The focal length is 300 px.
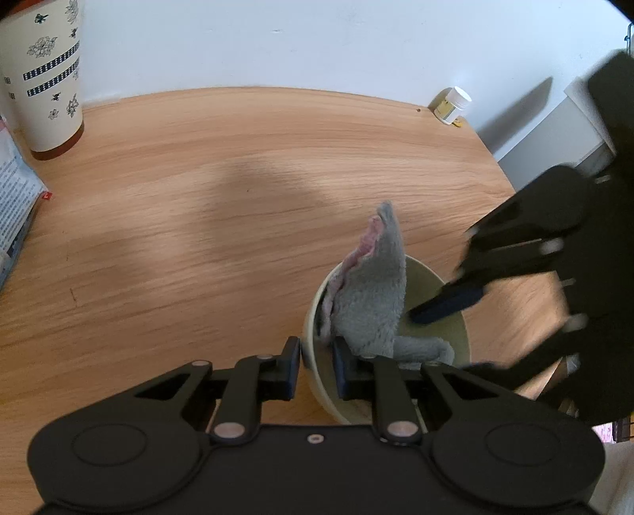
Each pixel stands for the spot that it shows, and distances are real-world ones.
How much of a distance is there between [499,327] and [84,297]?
393 mm

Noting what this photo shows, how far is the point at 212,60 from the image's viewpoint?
24.5 centimetres

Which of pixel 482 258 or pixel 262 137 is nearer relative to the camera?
pixel 482 258

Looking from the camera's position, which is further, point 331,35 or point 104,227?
point 331,35

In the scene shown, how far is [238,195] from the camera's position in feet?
0.77

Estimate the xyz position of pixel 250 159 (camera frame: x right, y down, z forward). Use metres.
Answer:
(-0.062, -0.101, 0.254)

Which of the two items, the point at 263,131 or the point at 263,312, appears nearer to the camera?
the point at 263,312

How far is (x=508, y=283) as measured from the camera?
1.071ft

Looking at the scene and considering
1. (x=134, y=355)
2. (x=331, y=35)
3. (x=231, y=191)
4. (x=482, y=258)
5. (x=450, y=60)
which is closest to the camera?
(x=482, y=258)

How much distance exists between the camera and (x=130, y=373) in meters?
0.15

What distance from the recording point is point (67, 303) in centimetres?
14.8

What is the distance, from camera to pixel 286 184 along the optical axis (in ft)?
0.84

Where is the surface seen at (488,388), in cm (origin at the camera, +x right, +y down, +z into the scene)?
(5.1, 3.6, 7.2)

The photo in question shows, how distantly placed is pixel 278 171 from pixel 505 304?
11.75 inches

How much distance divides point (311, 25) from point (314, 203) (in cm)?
21.2

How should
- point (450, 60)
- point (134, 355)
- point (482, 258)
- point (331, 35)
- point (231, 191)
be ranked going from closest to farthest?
point (482, 258)
point (134, 355)
point (231, 191)
point (331, 35)
point (450, 60)

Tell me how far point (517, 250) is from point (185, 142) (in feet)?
0.88

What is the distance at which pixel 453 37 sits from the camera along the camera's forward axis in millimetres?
297

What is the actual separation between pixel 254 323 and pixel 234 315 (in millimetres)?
15

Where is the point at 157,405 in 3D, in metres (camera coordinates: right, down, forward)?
(-0.041, 0.035, 0.061)

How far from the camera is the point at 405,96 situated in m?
0.41

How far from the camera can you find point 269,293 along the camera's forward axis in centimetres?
21.0

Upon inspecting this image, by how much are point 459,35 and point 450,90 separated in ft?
0.41
